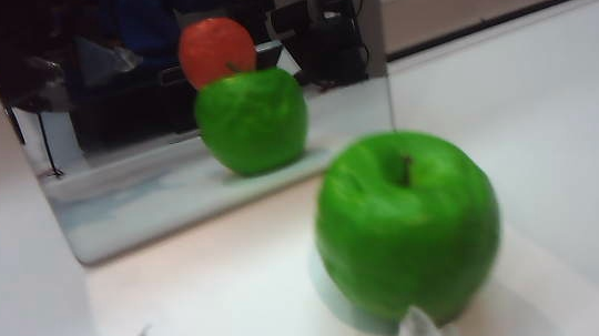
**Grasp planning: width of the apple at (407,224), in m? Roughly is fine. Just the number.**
0.08

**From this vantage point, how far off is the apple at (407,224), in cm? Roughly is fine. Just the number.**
19

